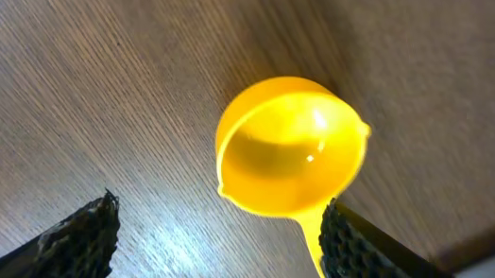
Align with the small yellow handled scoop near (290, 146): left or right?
Right, no doubt.
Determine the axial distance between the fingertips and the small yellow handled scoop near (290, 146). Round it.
About 6 centimetres along the axis.
